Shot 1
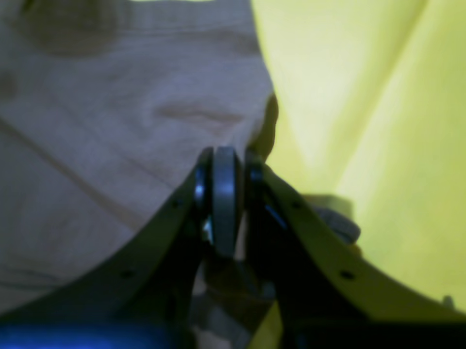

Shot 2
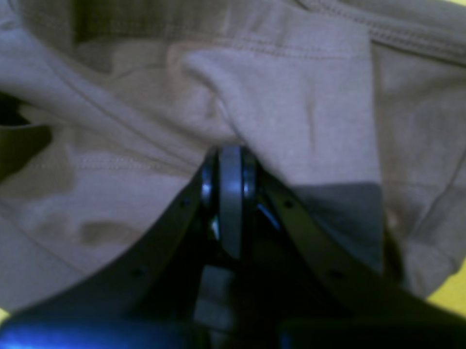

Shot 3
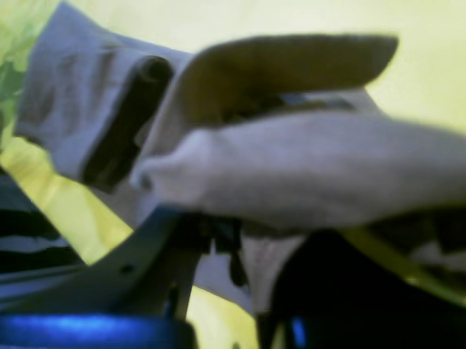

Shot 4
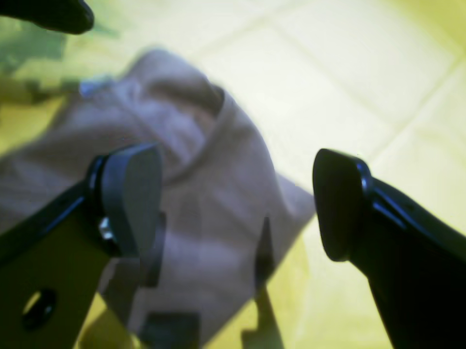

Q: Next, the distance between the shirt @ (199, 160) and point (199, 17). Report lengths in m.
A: 0.231 meters.
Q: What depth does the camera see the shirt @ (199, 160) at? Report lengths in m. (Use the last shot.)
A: 0.175 meters.
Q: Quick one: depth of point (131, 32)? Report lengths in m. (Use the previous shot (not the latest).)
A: 0.284 meters.
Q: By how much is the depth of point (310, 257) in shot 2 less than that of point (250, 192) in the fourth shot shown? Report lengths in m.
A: 0.117 meters.
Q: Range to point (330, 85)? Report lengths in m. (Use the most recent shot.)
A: 0.320 meters.
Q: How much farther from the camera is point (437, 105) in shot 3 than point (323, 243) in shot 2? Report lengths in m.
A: 0.092 meters.
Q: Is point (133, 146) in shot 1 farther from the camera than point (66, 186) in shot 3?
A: No.
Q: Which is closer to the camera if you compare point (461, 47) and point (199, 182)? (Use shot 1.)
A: Point (199, 182).
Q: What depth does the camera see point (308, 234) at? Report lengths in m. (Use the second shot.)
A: 0.071 meters.
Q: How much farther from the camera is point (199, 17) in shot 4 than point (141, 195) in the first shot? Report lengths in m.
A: 0.187 meters.
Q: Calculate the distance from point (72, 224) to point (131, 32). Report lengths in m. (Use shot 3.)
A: 0.211 meters.
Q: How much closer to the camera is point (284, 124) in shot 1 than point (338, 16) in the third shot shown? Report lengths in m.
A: 0.052 meters.
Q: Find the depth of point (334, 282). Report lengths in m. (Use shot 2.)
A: 0.055 meters.
